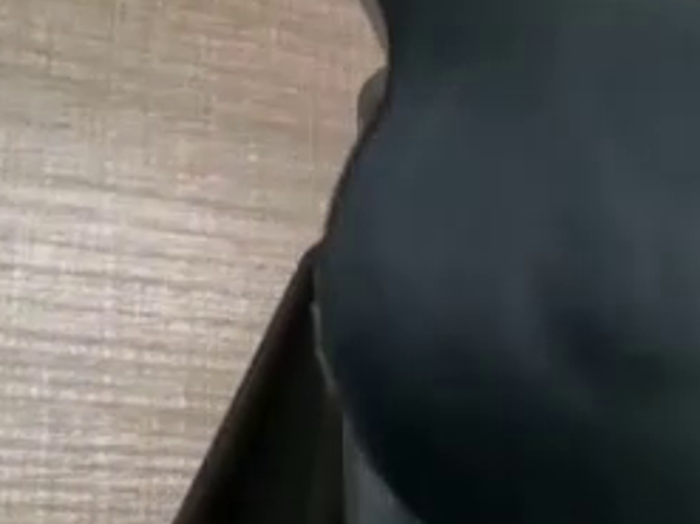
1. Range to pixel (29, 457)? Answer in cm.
about 15.5 cm
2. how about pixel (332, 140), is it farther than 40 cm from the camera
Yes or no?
no
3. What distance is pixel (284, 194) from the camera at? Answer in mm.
about 183 mm
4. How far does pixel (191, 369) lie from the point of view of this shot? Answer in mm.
about 167 mm
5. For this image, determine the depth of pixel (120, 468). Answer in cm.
about 15.9 cm
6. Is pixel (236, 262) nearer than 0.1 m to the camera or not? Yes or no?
no
